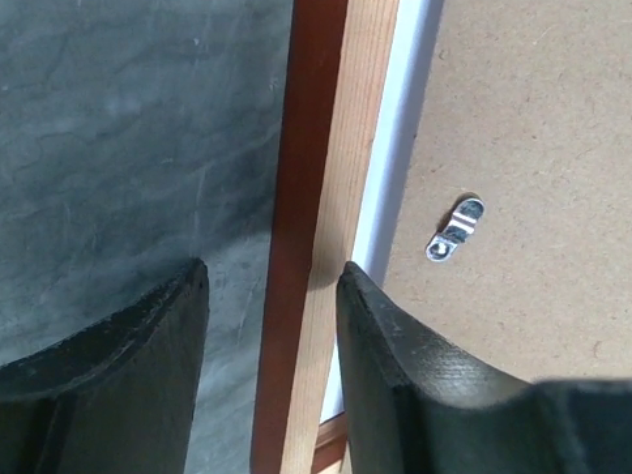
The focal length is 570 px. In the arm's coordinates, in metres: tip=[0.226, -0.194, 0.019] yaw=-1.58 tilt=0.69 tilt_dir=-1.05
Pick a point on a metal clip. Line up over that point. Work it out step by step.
Metal clip: pixel (458, 229)
Spot straight below the gripper: (247, 247)
Error right in the image: about 0.072 m
Error up in the image: about -0.013 m (measured parallel to the ground, though from here the point appears above the landing spot)
Image right, in the arm's axes = (cos(yaw), sin(yaw)) = (cos(-1.58), sin(-1.58)) = (-0.009, -1.000)
Image up, in the arm's axes = (-sin(yaw), cos(yaw)) = (1.000, -0.009)
Move = error right * image right + error up * image up = 0.072 * (-0.009, -1.000) + (-0.013) * (1.000, -0.009) = (-0.014, -0.072) m
New position = tip + move = (0.226, -0.194) + (-0.014, -0.072) = (0.212, -0.266) m
Distance to move = sqrt((-0.014)^2 + (-0.072)^2) = 0.073 m
Lined up to begin with (within 0.02 m)? 0.073 >= 0.02, so no
